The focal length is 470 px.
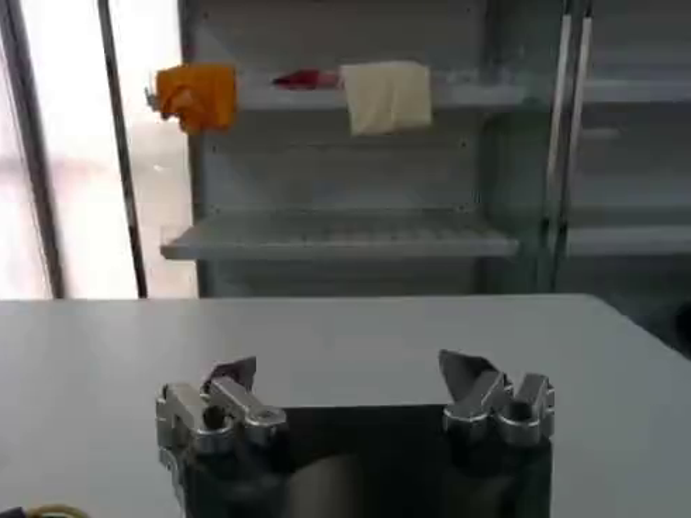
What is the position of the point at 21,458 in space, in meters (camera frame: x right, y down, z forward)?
(-0.237, 0.146, 0.332)

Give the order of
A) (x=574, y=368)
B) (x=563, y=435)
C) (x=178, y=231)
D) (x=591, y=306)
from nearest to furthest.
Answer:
(x=563, y=435) < (x=574, y=368) < (x=591, y=306) < (x=178, y=231)

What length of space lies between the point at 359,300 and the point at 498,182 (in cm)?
96.1

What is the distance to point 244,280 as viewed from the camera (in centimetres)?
157.8

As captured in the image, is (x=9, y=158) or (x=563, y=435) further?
(x=9, y=158)

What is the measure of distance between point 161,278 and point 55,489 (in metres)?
1.47

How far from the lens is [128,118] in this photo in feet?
5.45

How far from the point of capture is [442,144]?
57.72 inches

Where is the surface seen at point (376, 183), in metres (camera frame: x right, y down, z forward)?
(0.099, -0.240, 1.502)

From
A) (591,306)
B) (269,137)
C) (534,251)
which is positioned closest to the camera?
(591,306)

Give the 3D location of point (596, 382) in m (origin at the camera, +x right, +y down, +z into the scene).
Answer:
(0.230, 0.113, 0.425)

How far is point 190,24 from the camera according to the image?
4.651 feet

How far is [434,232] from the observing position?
1.26 meters

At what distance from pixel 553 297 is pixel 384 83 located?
668 mm

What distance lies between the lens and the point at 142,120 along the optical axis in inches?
65.15

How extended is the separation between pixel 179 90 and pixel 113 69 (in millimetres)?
142

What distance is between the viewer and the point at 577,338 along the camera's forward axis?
51.0cm

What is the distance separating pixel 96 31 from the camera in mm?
1607

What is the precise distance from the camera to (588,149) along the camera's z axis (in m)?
1.44

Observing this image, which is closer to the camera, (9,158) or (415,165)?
(415,165)

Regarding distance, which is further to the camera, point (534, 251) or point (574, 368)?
point (534, 251)

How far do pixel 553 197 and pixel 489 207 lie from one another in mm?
432

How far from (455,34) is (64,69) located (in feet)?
4.45
